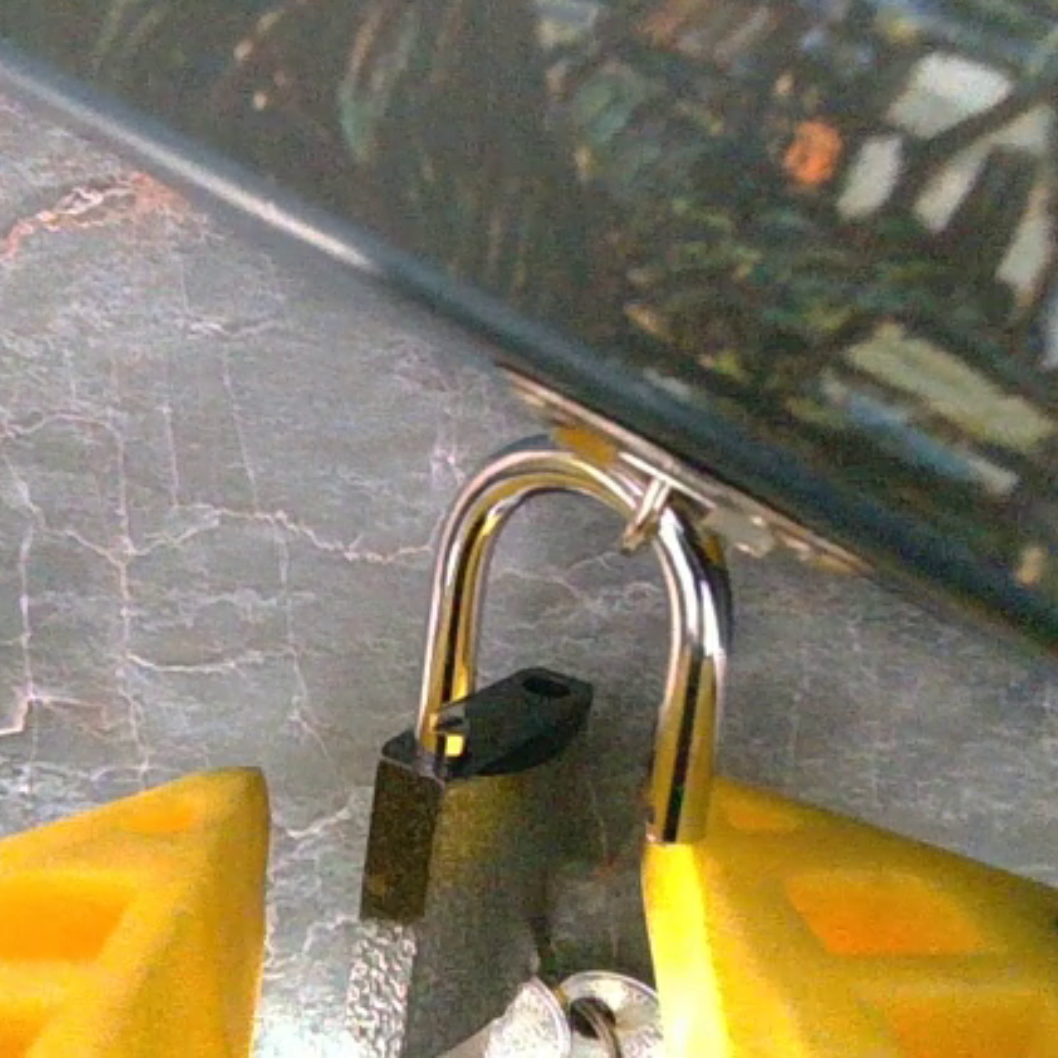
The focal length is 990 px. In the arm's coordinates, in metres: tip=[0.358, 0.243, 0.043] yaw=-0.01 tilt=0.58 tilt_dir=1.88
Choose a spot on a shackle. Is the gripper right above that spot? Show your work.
Shackle: at (687, 549)
Going straight down, the gripper lands at: (459, 816)
Gap right in the picture ≈ 0.021 m
Gap up in the picture ≈ 0.025 m
Picture right, in the arm's axes = (cos(yaw), sin(yaw)) = (cos(-0.01), sin(-0.01)) = (1.000, -0.010)
Picture up, in the arm's axes = (-sin(yaw), cos(yaw)) = (0.010, 1.000)
Move = gap right · picture right + gap up · picture up = 0.021 · (1.000, -0.010) + 0.025 · (0.010, 1.000) = (0.021, 0.025) m
Goal = tip + move = (0.358, 0.243) + (0.021, 0.025) = (0.379, 0.268) m
Length of the move = √(0.021² + 0.025²) = 0.033 m
Lined up (within 0.02 m)? 0.033 ≥ 0.02, so no
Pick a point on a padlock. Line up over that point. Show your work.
Padlock: at (471, 833)
Going straight down, the gripper lands at: (459, 816)
Gap right in the picture ≈ 0.002 m
Gap up in the picture ≈ 0.001 m
Picture right, in the arm's axes = (cos(yaw), sin(yaw)) = (cos(-0.01), sin(-0.01)) = (1.000, -0.010)
Picture up, in the arm's axes = (-sin(yaw), cos(yaw)) = (0.010, 1.000)
Move = gap right · picture right + gap up · picture up = 0.002 · (1.000, -0.010) + 0.001 · (0.010, 1.000) = (0.002, 0.001) m
Goal = tip + move = (0.358, 0.243) + (0.002, 0.001) = (0.360, 0.244) m
Length of the move = √(0.002² + 0.001²) = 0.002 m
Lined up before moving (within 0.02 m)? 0.002 < 0.02, so yes
